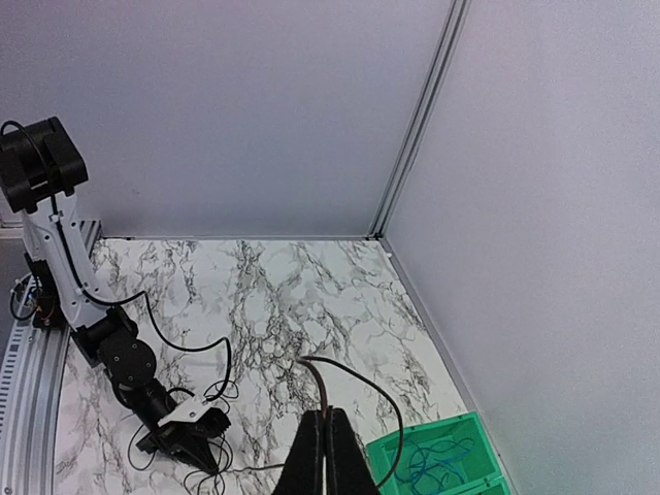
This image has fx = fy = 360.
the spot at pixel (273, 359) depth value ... 59.2 cm
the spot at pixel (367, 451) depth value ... 49.3 cm
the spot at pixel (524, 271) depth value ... 52.5 cm
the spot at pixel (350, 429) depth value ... 7.9 cm
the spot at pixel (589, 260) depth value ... 40.6 cm
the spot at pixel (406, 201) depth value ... 87.2 cm
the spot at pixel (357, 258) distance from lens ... 85.7 cm
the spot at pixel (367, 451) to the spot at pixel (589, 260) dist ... 43.9 cm
